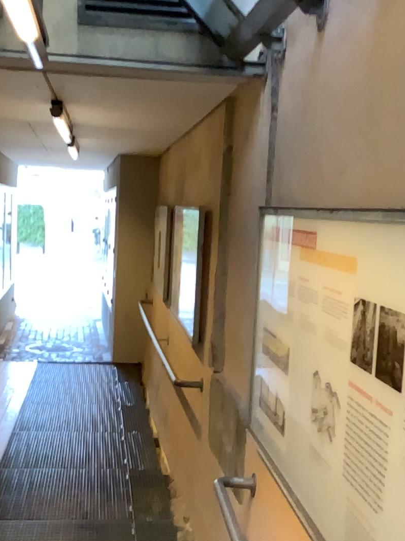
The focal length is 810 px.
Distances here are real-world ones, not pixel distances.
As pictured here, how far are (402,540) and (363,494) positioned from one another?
9.7 inches

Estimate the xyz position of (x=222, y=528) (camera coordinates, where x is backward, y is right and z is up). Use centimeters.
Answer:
(-404, 10, -130)

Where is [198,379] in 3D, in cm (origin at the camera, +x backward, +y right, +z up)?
(-493, -2, -66)

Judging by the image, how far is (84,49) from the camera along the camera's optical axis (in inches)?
147

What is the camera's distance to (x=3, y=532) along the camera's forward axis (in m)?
4.64

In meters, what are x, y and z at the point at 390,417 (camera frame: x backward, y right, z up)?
(-1.67, 0.39, -0.31)

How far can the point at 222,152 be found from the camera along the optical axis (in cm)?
486

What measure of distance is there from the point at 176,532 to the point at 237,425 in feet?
3.85

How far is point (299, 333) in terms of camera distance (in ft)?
8.12

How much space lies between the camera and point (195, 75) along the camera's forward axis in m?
3.82

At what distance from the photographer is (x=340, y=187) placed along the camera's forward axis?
2.31 metres

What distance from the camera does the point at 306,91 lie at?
2709 mm

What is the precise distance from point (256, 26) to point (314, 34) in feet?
1.62

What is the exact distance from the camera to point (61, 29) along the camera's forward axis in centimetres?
363

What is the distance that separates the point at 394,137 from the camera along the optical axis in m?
1.90
